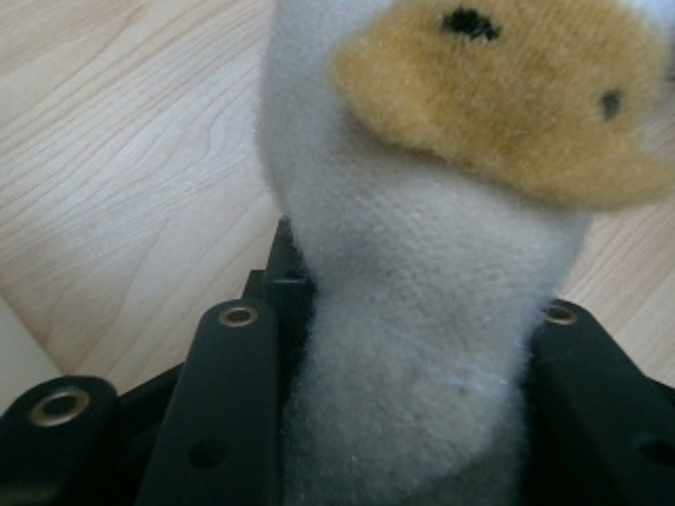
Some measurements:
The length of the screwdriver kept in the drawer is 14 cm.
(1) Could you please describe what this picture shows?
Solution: A soft, fuzzy toy with a pale body and a yellowish-orange, bill-like part is held close to the camera between black gripper parts, above a light wood-grain surface.
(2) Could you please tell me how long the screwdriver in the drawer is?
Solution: 14 cm
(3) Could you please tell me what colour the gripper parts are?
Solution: The gripper parts are black.
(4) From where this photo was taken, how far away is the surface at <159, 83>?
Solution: 217 mm
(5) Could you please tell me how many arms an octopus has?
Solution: An octopus has eight arms.
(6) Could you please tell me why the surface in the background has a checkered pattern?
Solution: The surface actually has a light wood-grain pattern, not a checkered one.
